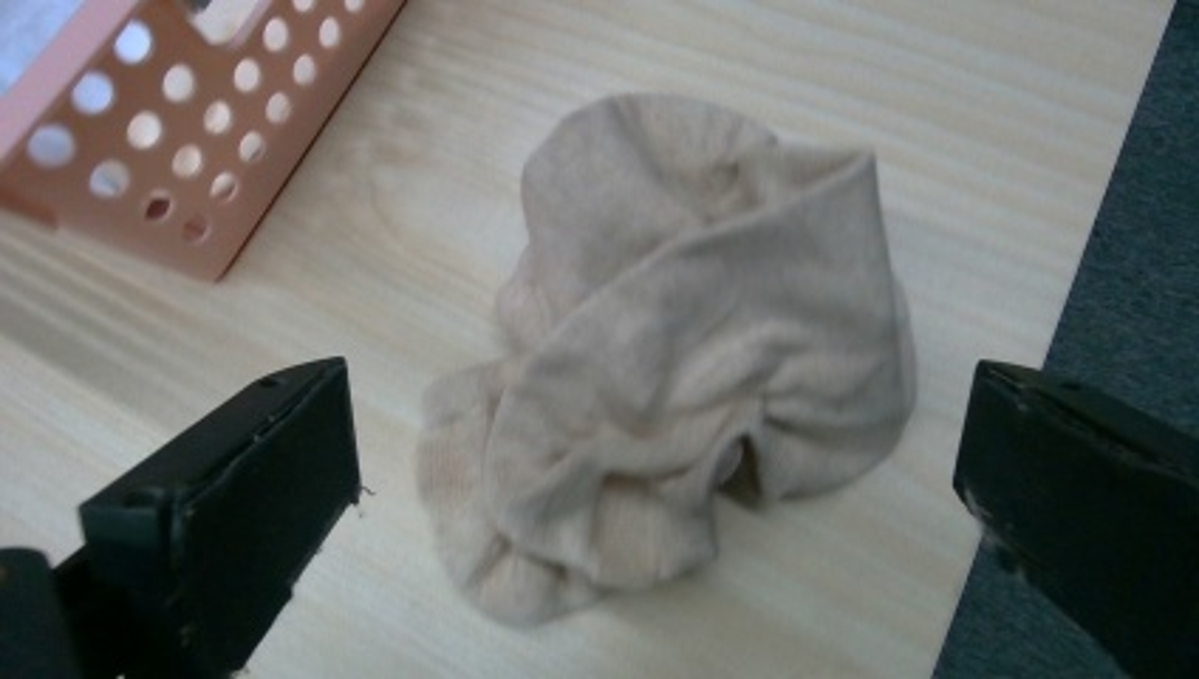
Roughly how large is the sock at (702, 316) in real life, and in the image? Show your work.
True size ~ 13.7 cm
Endpoints: (426, 411), (886, 254)
Size in the image = sqrt((886 - 426)**2 + (411 - 254)**2) = 486 px
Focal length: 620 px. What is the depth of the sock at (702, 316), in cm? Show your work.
Distance from the camera = focal length * true size / size in the image = 620 * 13.7 / 486 = 17.5 cm
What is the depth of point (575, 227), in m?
0.175
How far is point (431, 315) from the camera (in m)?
0.193
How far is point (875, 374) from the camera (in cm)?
16.2
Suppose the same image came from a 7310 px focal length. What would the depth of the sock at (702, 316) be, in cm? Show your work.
Distance from the camera = focal length * true size / size in the image = 7310 * 13.7 / 486 = 206.1 cm
